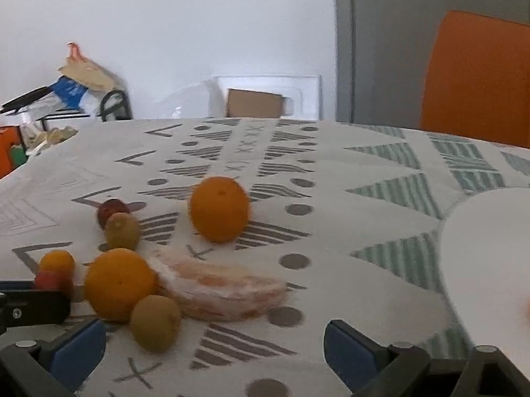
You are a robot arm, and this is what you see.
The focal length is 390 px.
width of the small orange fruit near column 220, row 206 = 1.6 in
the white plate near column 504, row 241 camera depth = 7.7 in
